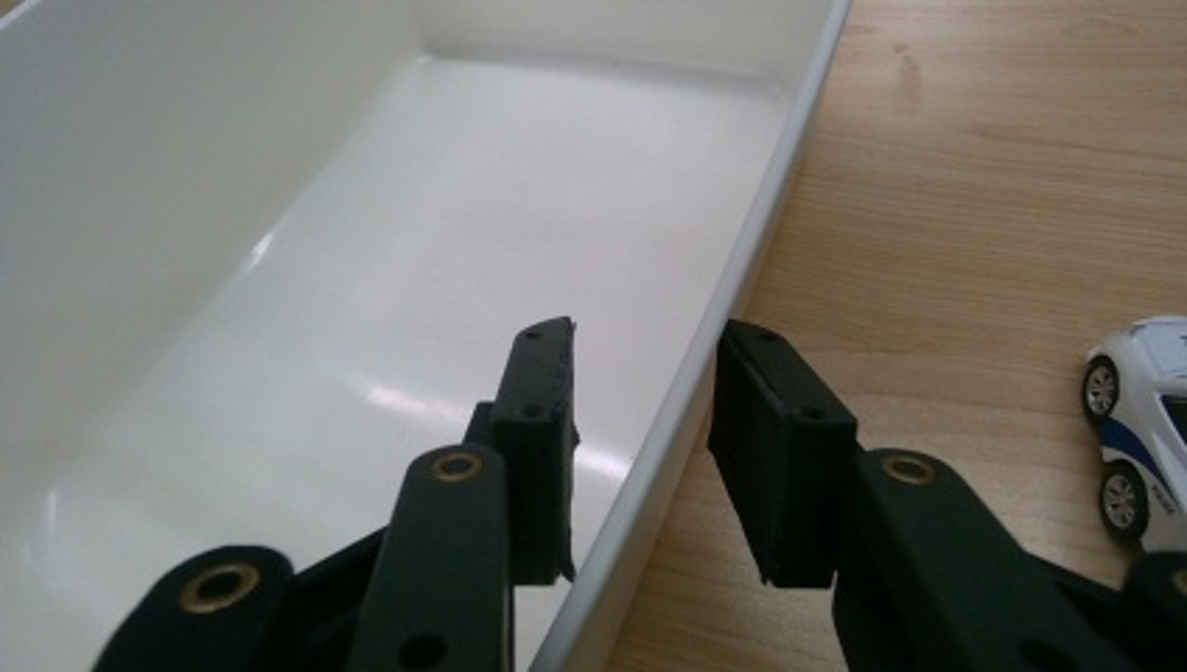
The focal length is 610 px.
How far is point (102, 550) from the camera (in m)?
0.17
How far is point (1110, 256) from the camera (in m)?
0.17
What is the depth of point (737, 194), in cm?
20.8
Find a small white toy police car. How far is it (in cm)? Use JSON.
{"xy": [1135, 376], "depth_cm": 13.6}
